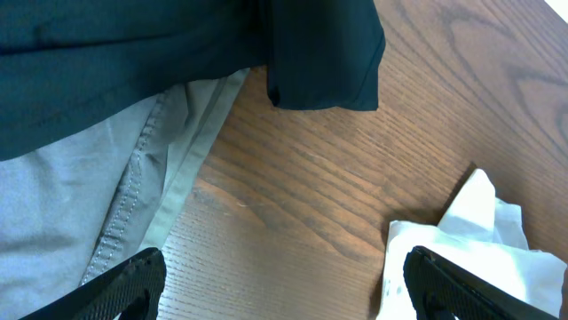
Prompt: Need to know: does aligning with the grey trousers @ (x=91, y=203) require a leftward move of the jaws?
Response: yep

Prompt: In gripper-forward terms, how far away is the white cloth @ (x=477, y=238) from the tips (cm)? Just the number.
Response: 15.0

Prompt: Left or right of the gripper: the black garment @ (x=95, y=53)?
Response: left

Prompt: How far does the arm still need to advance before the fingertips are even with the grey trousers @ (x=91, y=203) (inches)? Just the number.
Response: 2.6

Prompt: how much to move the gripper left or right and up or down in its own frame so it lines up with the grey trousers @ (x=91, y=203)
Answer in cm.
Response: 11.2 to the left, 2.3 down

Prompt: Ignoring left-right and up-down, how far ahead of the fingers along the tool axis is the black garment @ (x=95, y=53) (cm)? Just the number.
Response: 8.8

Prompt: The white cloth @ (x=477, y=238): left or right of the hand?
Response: right

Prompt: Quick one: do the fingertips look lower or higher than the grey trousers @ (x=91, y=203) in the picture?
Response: lower

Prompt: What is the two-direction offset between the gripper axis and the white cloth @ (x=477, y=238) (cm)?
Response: 19.0 to the right, 12.2 down

